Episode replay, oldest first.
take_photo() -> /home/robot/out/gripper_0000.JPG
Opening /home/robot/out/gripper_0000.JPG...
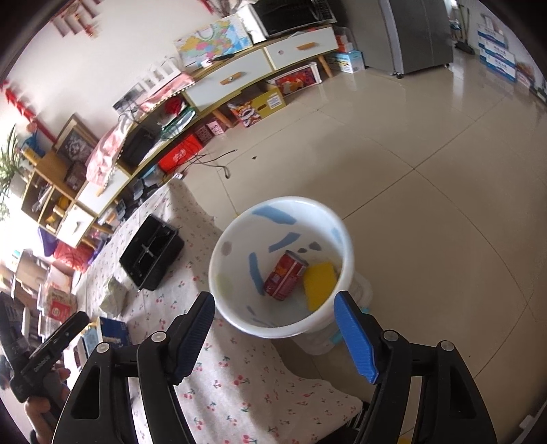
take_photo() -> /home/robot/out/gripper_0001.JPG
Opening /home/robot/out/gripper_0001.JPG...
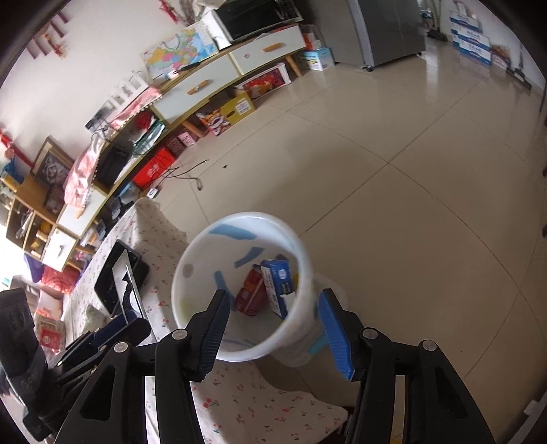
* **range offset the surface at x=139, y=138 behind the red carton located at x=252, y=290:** 513 millimeters.
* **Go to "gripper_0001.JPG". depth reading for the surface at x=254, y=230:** 297 millimeters.
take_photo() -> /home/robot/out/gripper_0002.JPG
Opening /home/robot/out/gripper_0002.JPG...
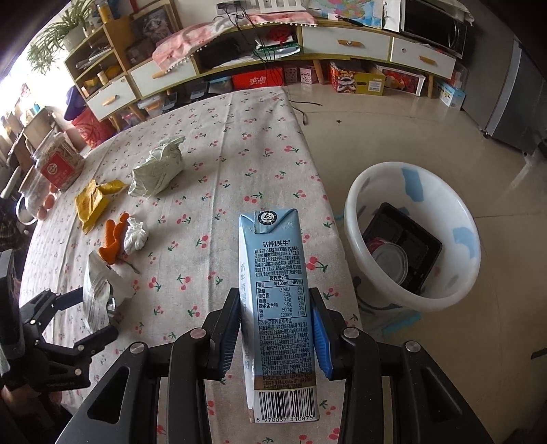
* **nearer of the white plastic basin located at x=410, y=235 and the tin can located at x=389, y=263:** The tin can.
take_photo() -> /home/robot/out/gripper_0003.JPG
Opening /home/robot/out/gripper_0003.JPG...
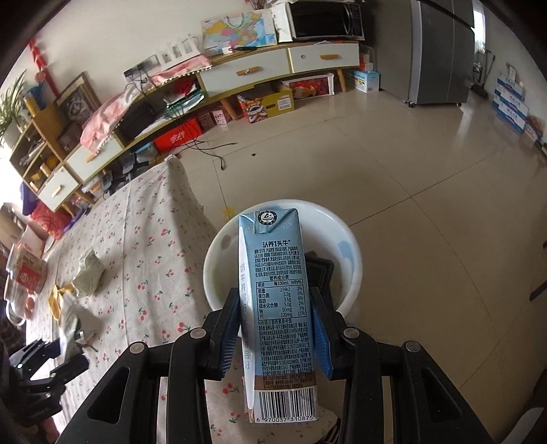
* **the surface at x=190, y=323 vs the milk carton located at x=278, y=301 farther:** The surface at x=190, y=323.
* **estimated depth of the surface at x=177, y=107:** 826 millimeters.
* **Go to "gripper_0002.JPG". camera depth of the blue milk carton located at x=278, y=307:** 91 millimeters.
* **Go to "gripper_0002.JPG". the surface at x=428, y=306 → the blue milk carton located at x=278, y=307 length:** 156 millimeters.
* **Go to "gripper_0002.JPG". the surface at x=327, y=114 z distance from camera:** 779 millimeters.
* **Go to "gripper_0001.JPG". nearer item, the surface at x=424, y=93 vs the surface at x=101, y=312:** The surface at x=101, y=312.
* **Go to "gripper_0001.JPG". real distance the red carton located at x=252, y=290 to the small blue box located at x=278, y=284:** 75 millimeters.
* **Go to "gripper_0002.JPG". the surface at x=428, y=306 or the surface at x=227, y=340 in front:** The surface at x=227, y=340.
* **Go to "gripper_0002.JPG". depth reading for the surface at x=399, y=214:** 257 millimeters.
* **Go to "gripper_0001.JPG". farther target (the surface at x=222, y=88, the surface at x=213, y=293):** The surface at x=222, y=88.
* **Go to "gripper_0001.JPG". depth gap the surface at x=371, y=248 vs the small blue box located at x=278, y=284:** 195 millimeters.
